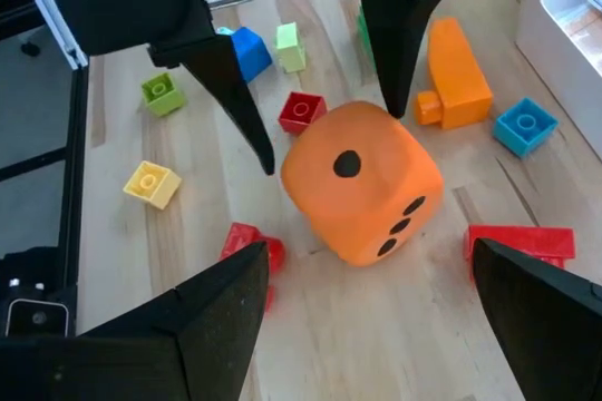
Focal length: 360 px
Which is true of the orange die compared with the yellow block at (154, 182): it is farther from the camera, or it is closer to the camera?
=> Closer
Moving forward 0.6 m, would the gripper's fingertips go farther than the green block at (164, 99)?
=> Yes
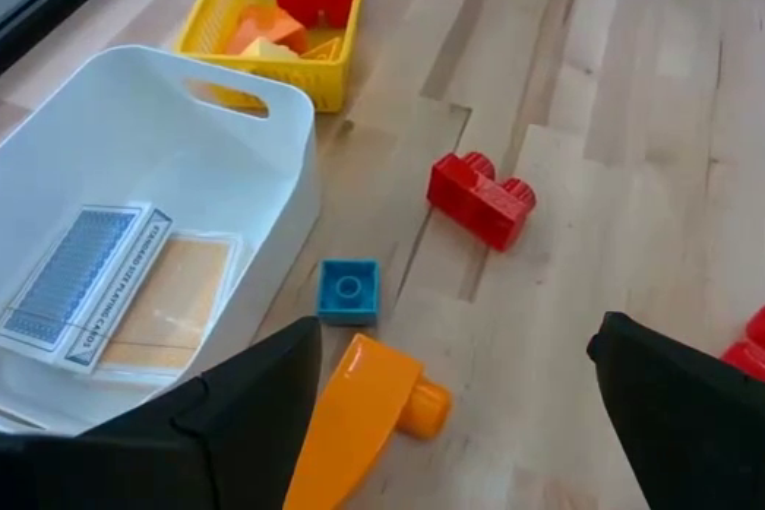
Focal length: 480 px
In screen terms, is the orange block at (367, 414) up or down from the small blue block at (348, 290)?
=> Down
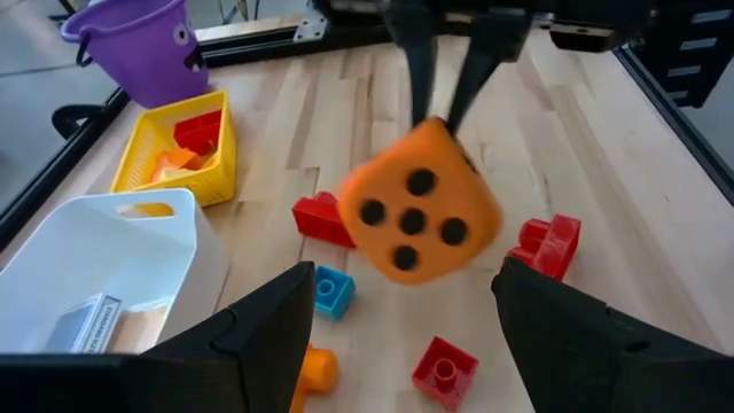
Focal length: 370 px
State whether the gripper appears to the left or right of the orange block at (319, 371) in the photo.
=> Right
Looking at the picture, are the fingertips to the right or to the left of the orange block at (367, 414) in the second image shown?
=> Right
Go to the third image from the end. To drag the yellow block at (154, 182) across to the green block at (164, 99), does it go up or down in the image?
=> Up
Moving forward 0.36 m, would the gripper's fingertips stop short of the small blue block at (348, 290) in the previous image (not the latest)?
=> No
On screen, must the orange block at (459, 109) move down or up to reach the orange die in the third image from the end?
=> Down
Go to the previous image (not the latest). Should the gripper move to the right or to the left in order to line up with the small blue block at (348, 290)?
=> Left
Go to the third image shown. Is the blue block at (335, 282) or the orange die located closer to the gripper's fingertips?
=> The orange die
